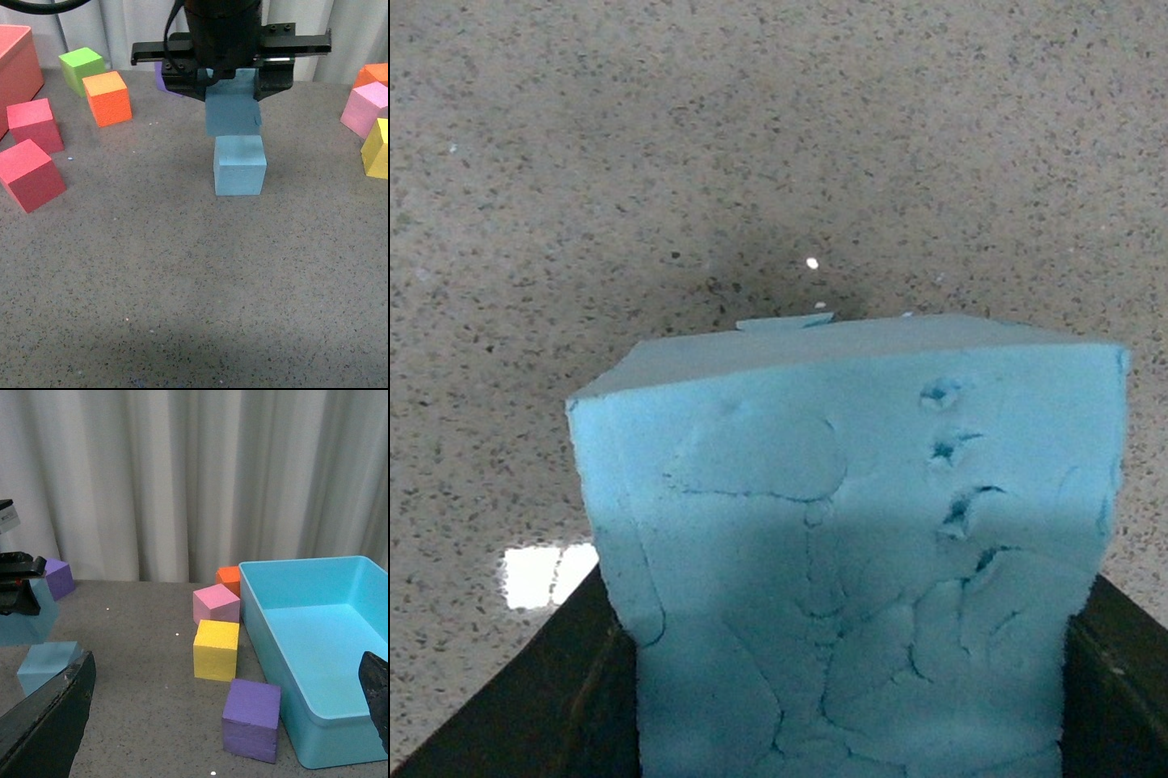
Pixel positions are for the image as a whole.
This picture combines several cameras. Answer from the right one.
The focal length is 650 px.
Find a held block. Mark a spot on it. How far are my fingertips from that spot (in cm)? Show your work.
Where the fingertips would meet: pixel (833, 516), depth ≈ 10.2 cm
Held block: pixel (860, 553), depth ≈ 7.0 cm
Forward = object depth - fingertip depth = 7.0 - 10.2 = -3.2 cm
Right of the fingertips ≈ 0.0 cm
Down from the fingertips ≈ -0.2 cm
Straight-line distance = sqrt(forward^2 + right^2 + down^2) = sqrt((-3.2)^2 + 0.0^2 + (-0.2)^2) = 3.2 cm
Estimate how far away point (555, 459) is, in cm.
22.2
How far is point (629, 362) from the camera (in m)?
0.083
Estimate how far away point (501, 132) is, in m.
0.220
